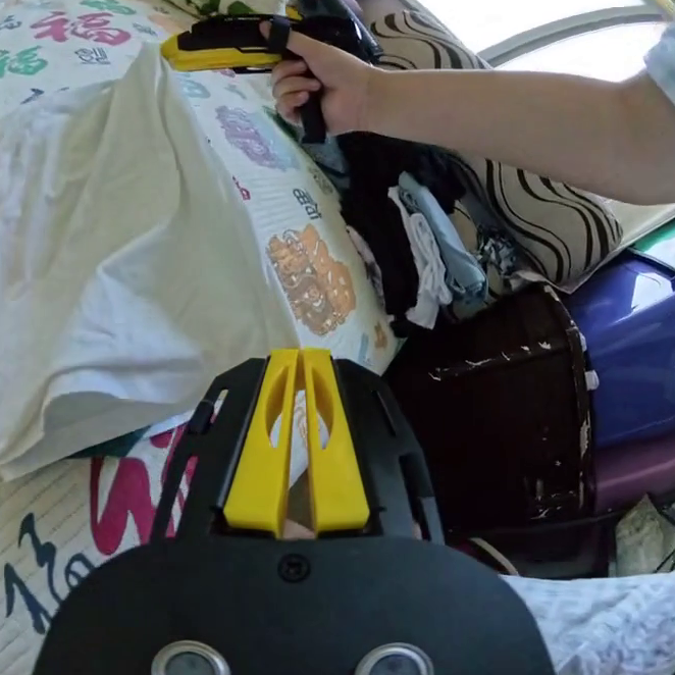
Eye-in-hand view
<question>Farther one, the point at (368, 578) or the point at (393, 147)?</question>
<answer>The point at (393, 147)</answer>
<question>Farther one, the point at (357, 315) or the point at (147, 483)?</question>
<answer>The point at (357, 315)</answer>
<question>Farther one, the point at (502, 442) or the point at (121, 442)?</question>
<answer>The point at (502, 442)</answer>
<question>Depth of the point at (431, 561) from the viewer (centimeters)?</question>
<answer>4.6 centimeters</answer>
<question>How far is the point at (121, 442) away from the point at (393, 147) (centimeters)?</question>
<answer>64.1 centimeters</answer>
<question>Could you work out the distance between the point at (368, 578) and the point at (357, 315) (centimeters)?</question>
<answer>45.1 centimeters</answer>
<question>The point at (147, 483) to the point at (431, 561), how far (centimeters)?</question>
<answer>22.6 centimeters</answer>
